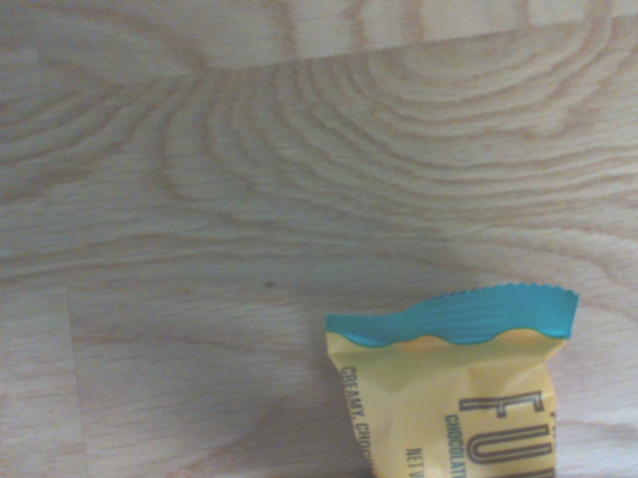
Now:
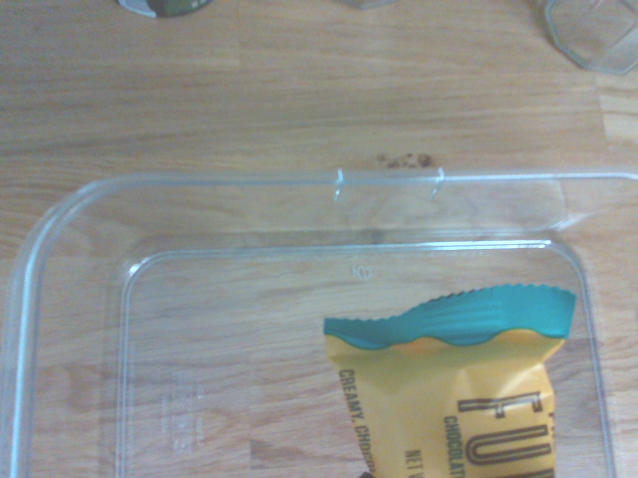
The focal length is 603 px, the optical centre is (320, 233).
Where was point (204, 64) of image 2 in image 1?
out of view
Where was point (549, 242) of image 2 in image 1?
out of view
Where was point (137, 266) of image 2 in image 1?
out of view
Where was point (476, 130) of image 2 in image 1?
out of view
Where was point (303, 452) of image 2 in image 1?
out of view
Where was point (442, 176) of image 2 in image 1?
out of view
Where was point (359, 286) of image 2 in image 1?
out of view
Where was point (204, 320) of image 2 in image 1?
out of view
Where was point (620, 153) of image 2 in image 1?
out of view
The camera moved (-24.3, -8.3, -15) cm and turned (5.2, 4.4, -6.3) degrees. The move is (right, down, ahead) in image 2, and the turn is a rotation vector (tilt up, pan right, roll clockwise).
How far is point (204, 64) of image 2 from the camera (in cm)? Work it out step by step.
In image 1: out of view, so can't triangulate
Depth ~ 31.7 cm
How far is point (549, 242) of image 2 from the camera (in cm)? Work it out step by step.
In image 1: out of view, so can't triangulate
Depth ~ 32.1 cm
